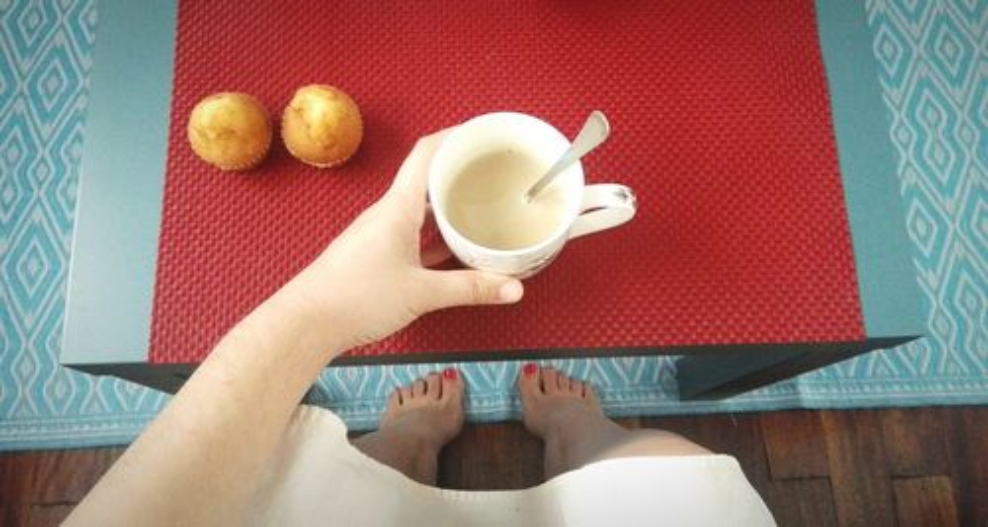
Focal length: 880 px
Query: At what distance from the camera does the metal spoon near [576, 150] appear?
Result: The camera is 48.5 centimeters from the metal spoon near [576, 150].
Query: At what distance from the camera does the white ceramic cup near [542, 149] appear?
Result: The camera is 52.5 centimeters from the white ceramic cup near [542, 149].
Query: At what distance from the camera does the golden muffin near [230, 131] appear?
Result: The camera is 56.2 centimeters from the golden muffin near [230, 131].
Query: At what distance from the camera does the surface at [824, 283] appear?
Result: The camera is 58.8 centimeters from the surface at [824, 283].
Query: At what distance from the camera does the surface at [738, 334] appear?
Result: The camera is 57.9 centimeters from the surface at [738, 334].
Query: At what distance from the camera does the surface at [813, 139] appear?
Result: The camera is 61.6 centimeters from the surface at [813, 139].
